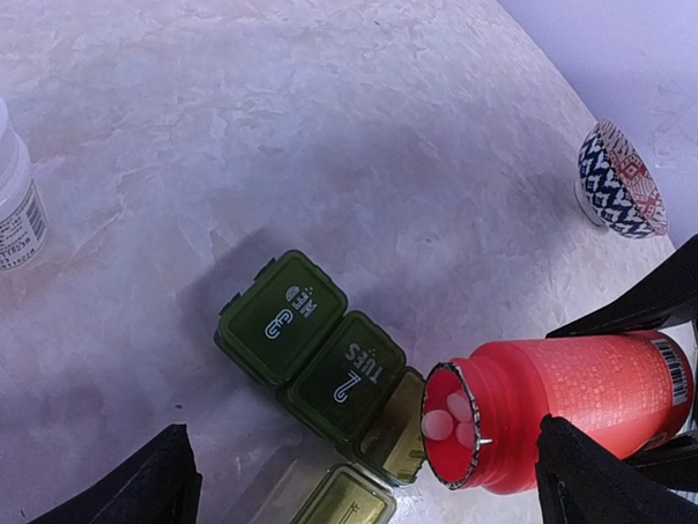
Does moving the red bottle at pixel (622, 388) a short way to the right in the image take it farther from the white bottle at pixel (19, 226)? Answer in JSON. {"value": "yes"}
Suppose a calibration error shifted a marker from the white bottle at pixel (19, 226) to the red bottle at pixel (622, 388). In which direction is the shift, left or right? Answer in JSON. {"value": "right"}
